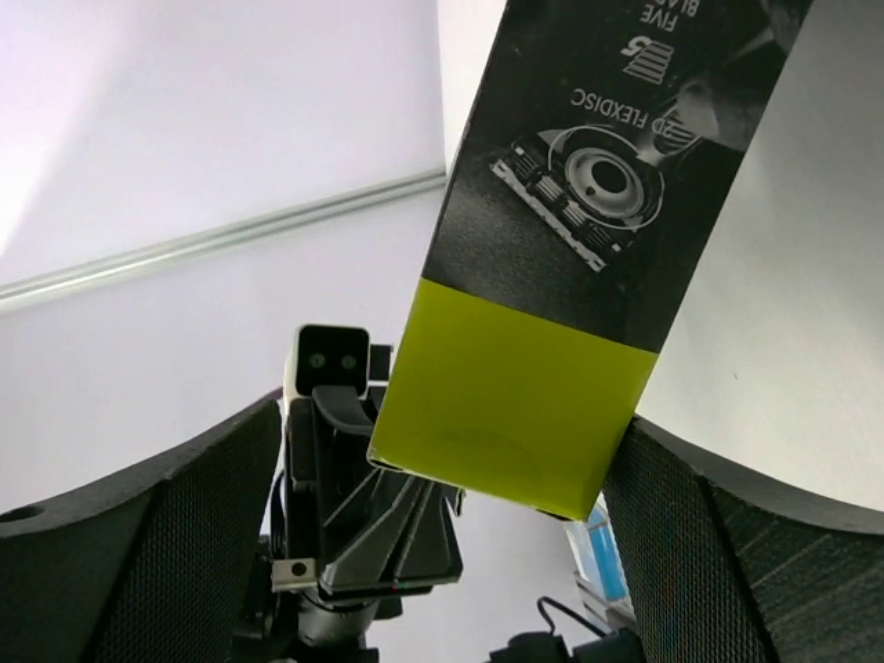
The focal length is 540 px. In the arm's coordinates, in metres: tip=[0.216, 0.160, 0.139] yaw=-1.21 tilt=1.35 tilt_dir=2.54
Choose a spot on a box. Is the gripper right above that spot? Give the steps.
Box: at (615, 116)
Spot straight below the gripper: (876, 283)
Error right in the image ≈ -0.045 m
Error up in the image ≈ 0.053 m
Image right, in the arm's axes = (cos(yaw), sin(yaw)) = (cos(-1.21), sin(-1.21)) = (0.353, -0.936)
Image up, in the arm's axes = (-sin(yaw), cos(yaw)) = (0.936, 0.353)
Move = error right * image right + error up * image up = -0.045 * (0.353, -0.936) + 0.053 * (0.936, 0.353) = (0.034, 0.061) m
New position = tip + move = (0.216, 0.160) + (0.034, 0.061) = (0.250, 0.221) m
Distance to move = sqrt(0.034^2 + 0.061^2) = 0.070 m
Lined up (within 0.02 m)? 0.070 >= 0.02, so no
